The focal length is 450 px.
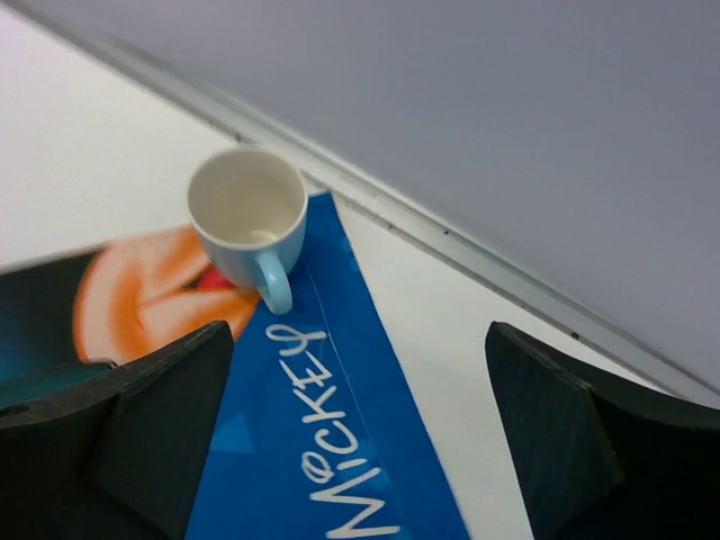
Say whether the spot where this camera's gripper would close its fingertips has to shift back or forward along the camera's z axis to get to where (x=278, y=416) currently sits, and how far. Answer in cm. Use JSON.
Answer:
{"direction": "forward", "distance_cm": 18.3}

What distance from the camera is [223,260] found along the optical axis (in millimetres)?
308

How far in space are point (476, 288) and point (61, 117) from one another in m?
0.43

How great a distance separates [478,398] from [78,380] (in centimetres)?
30.1

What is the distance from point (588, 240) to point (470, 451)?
190 mm

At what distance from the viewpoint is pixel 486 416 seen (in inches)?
13.91

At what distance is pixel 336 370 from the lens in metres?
0.35

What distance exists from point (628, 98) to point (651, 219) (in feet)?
0.32

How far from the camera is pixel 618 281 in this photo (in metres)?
0.37

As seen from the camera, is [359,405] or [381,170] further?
[381,170]

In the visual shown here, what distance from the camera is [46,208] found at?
38.5cm

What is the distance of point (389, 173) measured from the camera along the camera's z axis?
1.379ft

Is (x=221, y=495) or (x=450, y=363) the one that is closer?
(x=221, y=495)

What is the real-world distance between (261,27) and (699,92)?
0.30 meters

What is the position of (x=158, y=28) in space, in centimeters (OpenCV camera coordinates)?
(-19.3, -23.3, 42.7)

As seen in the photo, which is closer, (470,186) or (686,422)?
(686,422)

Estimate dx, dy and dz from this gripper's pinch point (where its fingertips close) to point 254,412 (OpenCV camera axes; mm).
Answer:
(-76, 87, 182)

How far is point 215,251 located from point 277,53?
0.18 meters

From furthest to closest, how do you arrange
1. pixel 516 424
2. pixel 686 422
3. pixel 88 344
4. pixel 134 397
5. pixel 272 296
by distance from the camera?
pixel 88 344
pixel 272 296
pixel 516 424
pixel 134 397
pixel 686 422

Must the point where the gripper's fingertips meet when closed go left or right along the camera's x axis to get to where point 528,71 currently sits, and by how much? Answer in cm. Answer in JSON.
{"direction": "right", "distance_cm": 10.4}

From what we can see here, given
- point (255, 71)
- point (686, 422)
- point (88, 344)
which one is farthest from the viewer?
point (255, 71)

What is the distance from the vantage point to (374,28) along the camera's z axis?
11.77 inches

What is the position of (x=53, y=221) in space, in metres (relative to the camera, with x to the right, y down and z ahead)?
(-0.263, -0.041, 0.381)

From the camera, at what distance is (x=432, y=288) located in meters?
0.40

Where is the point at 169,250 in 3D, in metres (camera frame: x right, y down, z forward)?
(-0.160, -0.016, 0.378)

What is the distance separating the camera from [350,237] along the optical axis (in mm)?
409

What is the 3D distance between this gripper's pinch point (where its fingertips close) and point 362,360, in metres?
0.22
